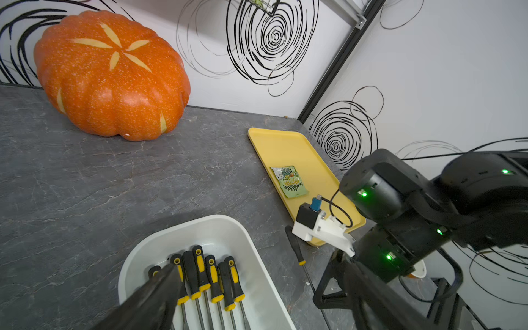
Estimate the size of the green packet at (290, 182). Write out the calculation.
True span ≈ 9.0 cm
Opposite edges: (282, 167), (298, 196)
Apparent span = √((298 − 282)² + (196 − 167)²) = 33 px
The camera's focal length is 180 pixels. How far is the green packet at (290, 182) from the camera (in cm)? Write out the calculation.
Depth = focal length × true span / apparent span = 180 × 9.0 / 33 = 49.1 cm
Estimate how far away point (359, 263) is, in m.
0.242
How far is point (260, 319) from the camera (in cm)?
27.2
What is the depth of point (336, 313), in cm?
34.0
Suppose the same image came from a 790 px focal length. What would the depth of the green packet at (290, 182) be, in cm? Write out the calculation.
Depth = focal length × true span / apparent span = 790 × 9.0 / 33 = 215.5 cm
